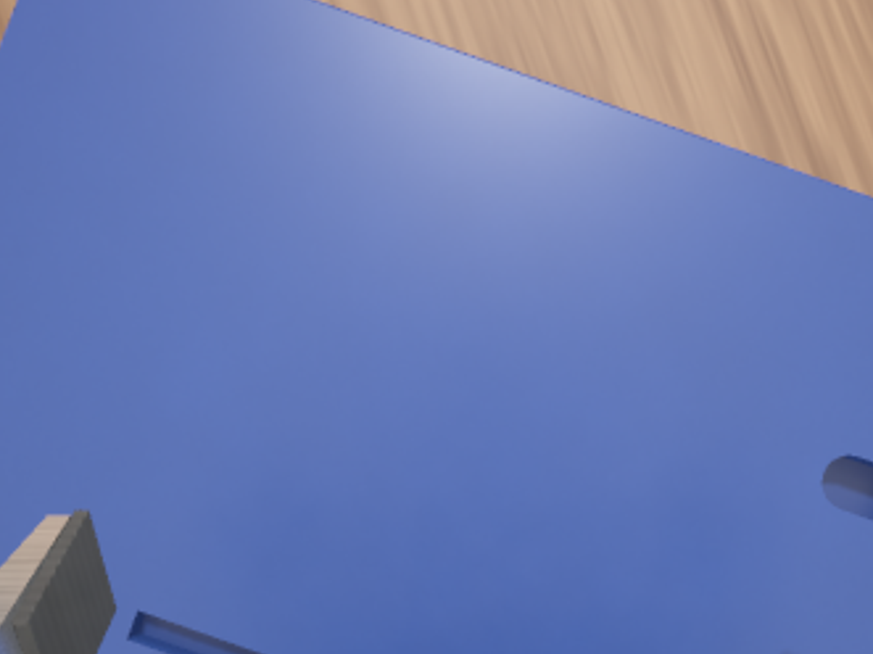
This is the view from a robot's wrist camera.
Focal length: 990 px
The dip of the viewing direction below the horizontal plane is 84°.
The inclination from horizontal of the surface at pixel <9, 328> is 0°.
